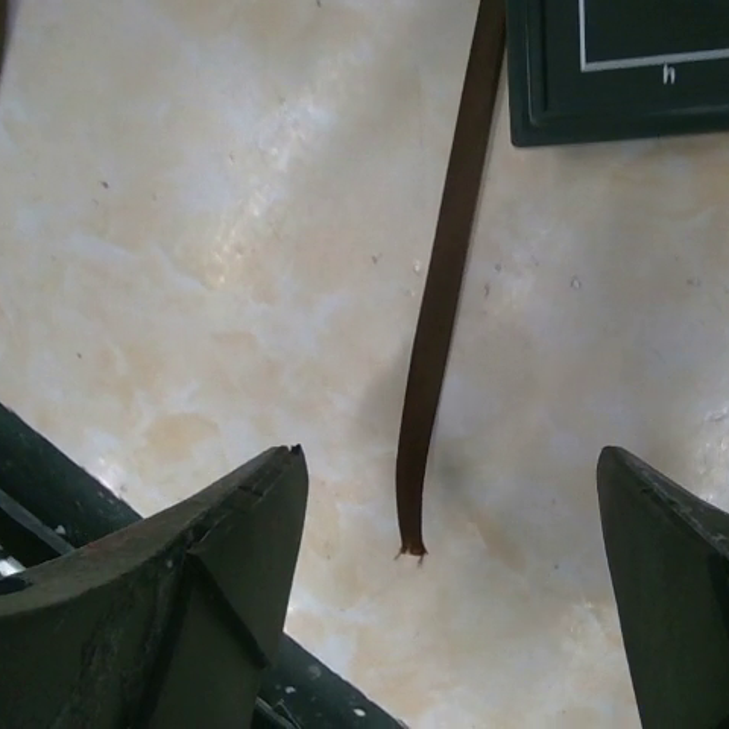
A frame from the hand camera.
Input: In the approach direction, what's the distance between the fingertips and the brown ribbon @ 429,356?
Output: ~3.6cm
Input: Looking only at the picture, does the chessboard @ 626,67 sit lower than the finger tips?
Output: no
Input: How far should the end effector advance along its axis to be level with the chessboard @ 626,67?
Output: ~5.7cm
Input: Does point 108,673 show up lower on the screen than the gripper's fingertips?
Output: yes
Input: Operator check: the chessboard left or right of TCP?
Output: right
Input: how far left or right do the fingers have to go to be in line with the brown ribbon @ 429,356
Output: 0.5cm to the left
